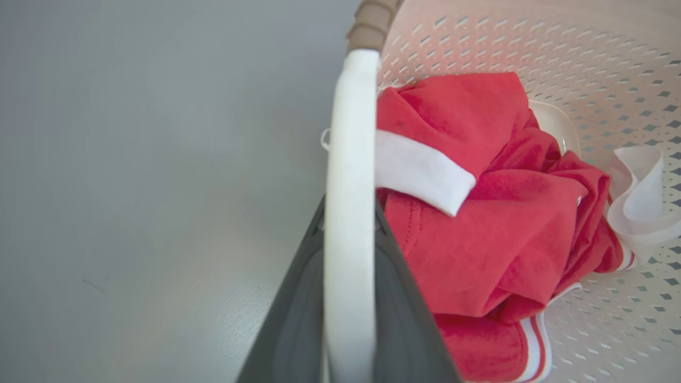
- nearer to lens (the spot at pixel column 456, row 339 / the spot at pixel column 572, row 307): spot at pixel column 456, row 339
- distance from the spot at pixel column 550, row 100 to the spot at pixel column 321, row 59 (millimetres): 205
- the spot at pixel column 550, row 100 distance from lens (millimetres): 224
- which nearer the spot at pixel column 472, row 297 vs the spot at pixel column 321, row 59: spot at pixel column 472, row 297
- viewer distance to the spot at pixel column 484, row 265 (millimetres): 111
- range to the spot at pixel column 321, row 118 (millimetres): 219
